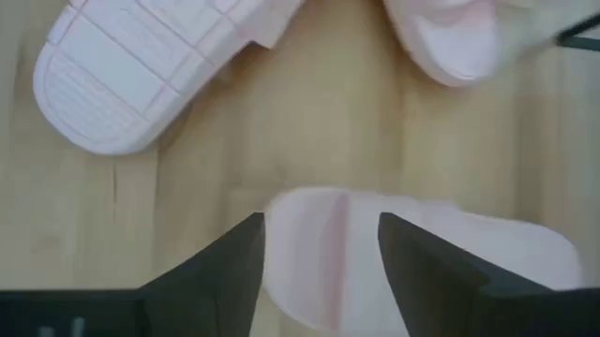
What's the move from fingertips to the sole-up slide at pixel (134, 51), per gripper axis?
1. 4 in right, 2 in up, 3 in forward
2. 4 in left, 2 in down, 3 in forward
3. 4 in right, 2 in down, 3 in forward
4. 4 in left, 2 in up, 3 in forward
4.
